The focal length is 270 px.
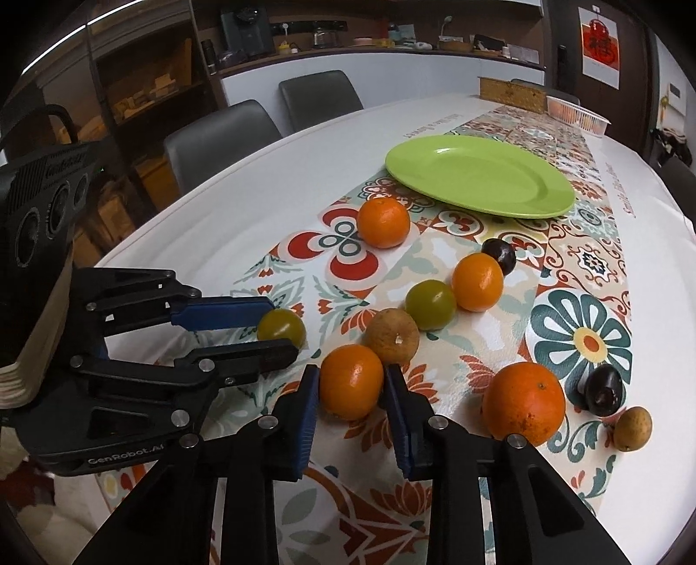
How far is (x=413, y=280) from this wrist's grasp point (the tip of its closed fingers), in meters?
0.075

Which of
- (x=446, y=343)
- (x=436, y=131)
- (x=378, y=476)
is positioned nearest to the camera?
(x=378, y=476)

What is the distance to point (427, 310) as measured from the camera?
0.439 feet

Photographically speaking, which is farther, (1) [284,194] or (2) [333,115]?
(2) [333,115]

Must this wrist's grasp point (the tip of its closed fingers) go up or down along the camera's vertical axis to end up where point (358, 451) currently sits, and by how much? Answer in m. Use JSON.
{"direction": "down", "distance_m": 0.033}

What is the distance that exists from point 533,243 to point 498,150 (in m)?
0.188

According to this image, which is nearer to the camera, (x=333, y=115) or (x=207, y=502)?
(x=207, y=502)

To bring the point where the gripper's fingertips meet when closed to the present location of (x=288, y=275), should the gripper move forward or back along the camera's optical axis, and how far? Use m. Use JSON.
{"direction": "forward", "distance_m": 0.062}

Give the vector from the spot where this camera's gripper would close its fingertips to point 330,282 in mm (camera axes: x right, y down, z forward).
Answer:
(-16, -48, 52)

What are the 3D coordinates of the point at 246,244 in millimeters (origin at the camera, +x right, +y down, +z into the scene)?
(-96, -50, 228)

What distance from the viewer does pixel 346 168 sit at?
306mm

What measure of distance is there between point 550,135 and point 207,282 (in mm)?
694

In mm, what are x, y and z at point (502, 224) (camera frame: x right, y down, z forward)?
(129, -64, 198)

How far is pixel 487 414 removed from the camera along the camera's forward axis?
0.094 m

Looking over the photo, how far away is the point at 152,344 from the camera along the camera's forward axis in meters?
0.168

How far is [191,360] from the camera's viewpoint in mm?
95

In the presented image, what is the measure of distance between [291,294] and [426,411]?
12.4 cm

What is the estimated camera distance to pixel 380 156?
1.056 ft

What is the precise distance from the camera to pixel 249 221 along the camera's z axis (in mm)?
257

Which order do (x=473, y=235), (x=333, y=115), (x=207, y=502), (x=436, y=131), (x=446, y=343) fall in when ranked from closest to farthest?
1. (x=207, y=502)
2. (x=446, y=343)
3. (x=473, y=235)
4. (x=436, y=131)
5. (x=333, y=115)

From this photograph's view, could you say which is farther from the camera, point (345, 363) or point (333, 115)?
point (333, 115)

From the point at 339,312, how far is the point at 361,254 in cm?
5.3

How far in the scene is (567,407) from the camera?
9.9 centimetres

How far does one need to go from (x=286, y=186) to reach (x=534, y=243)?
27.3 cm

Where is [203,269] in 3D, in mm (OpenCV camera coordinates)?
(-135, -27, 216)

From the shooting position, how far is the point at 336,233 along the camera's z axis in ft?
0.713

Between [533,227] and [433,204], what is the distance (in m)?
0.096
